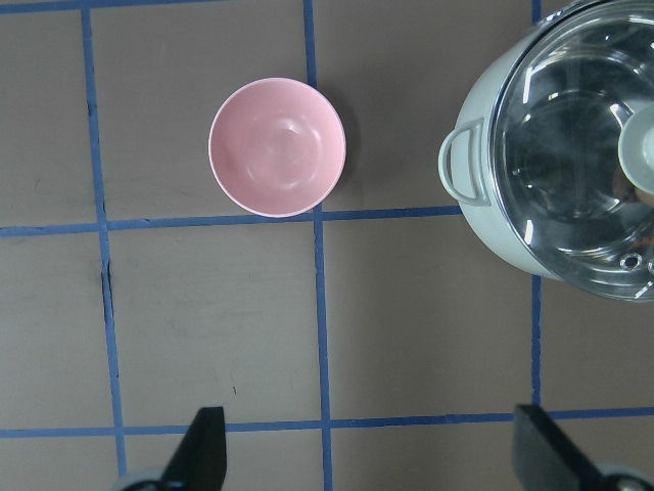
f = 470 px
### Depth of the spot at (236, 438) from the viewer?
543 millimetres

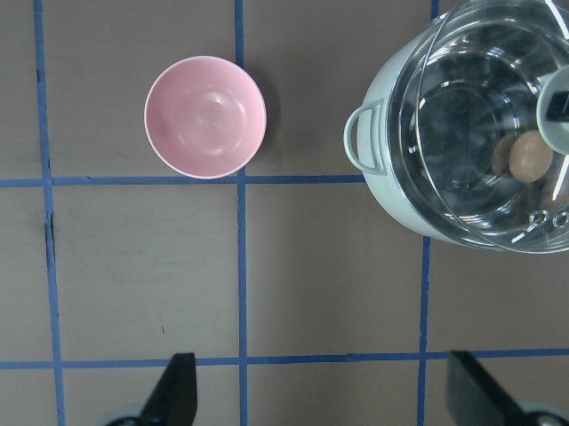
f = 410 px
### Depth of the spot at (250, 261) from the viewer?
527 millimetres

